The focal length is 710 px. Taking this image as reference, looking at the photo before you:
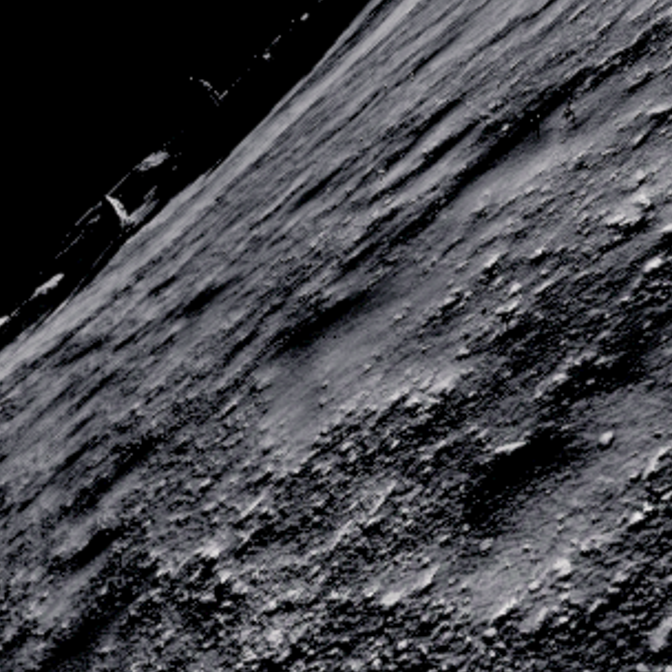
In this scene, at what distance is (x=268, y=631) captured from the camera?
8.91 ft

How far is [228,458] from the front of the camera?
4.46 metres

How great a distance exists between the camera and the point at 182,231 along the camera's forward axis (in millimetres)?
20436

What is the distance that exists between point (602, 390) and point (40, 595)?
478 centimetres

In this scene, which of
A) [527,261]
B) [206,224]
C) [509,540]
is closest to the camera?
[509,540]

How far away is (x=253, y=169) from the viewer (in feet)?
59.7

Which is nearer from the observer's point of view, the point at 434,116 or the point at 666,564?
the point at 666,564

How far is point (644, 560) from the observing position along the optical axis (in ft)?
5.61

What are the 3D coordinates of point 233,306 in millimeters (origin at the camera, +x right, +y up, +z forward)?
(-1055, 259, 7515)

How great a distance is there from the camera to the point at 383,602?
2331 mm

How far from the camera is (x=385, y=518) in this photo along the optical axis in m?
2.69

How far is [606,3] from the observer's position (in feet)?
18.2

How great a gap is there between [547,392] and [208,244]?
1082 cm

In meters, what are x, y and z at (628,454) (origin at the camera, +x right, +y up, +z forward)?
(0.86, -0.35, 2.02)

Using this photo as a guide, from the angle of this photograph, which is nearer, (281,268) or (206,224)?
(281,268)

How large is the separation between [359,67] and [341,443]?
571 inches

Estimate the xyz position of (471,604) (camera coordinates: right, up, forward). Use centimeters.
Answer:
(41, -81, 203)

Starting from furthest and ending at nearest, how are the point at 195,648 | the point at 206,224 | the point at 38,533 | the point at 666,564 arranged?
1. the point at 206,224
2. the point at 38,533
3. the point at 195,648
4. the point at 666,564

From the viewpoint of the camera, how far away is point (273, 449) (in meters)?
4.03

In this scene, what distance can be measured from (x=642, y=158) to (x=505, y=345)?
1.13m

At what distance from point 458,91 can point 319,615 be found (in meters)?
5.68

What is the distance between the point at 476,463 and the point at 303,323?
116 inches

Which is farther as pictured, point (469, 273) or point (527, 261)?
point (469, 273)
